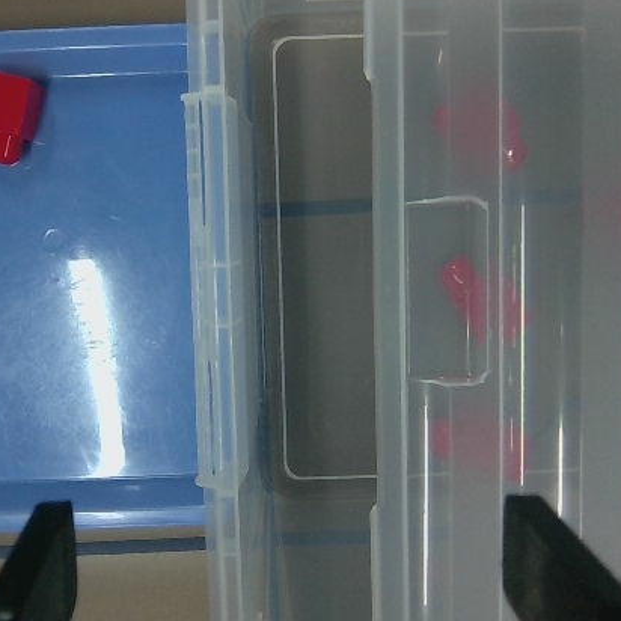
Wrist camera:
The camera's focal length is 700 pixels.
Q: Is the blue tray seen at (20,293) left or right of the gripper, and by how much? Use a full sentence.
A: I need to move sideways to line up with the blue tray, and the move is 0.163 m left.
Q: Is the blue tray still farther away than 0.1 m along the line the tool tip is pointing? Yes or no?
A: Yes.
